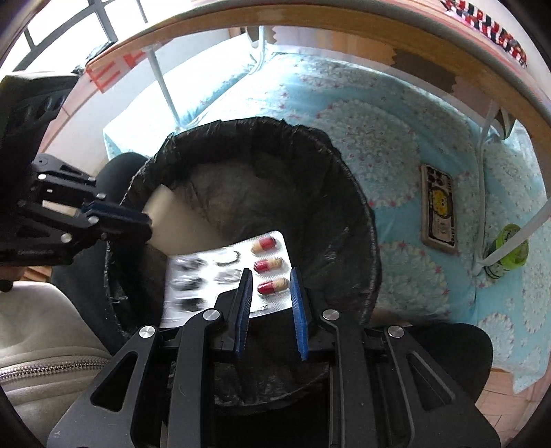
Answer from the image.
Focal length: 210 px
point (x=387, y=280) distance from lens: 0.258 metres
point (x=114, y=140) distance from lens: 0.505 metres
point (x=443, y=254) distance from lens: 0.249 metres
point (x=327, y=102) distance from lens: 0.372 metres
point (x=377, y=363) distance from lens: 0.054 metres
